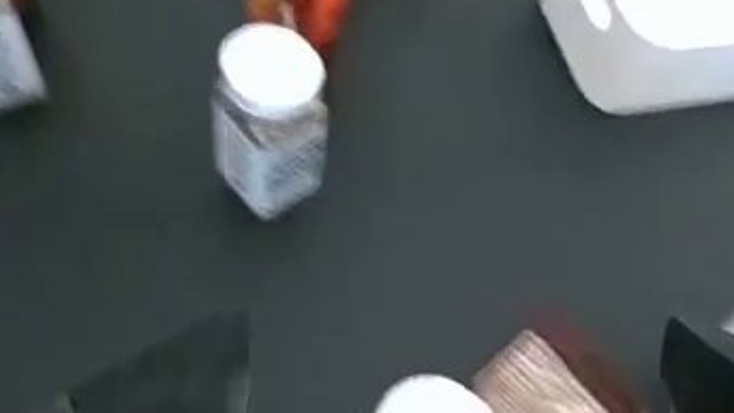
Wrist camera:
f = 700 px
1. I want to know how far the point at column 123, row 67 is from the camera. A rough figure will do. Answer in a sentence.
Measured from the camera, the point at column 123, row 67 is 45 cm away.
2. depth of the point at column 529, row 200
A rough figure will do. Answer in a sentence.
The scene depth at the point at column 529, row 200 is 44 cm.
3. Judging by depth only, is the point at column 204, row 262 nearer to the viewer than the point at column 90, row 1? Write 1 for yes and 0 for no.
1
